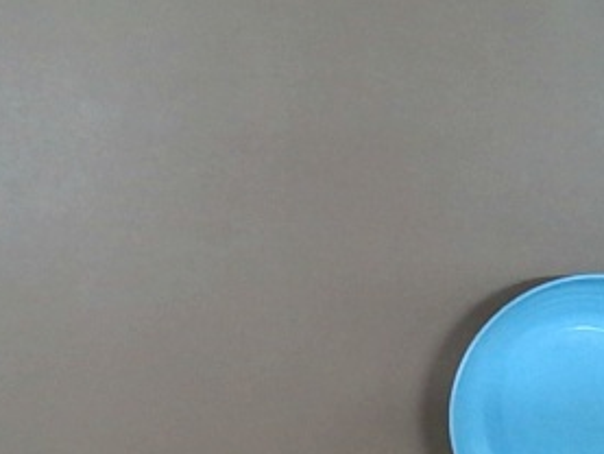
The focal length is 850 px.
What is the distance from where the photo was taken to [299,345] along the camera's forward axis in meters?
0.615

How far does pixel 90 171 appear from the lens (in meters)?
0.606

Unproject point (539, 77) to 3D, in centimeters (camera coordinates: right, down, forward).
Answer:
(16.6, -10.4, 62.0)

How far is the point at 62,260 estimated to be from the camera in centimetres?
60.7

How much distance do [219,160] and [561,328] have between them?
27.2 cm

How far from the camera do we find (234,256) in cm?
61.1

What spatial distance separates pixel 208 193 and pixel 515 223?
0.221 metres

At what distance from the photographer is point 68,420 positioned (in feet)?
1.996

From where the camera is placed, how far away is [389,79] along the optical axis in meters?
0.615

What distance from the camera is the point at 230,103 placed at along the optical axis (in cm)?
61.0

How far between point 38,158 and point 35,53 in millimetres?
74

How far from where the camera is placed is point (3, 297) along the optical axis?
605 millimetres

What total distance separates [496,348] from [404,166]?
0.144 meters

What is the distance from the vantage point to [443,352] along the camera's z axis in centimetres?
62.0

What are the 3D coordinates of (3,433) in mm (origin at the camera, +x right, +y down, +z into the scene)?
(-224, 154, 607)

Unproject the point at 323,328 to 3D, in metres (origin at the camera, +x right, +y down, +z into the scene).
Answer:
(0.015, 0.074, 0.615)

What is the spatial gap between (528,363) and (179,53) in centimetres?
33.2

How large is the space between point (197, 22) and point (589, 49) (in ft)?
0.905
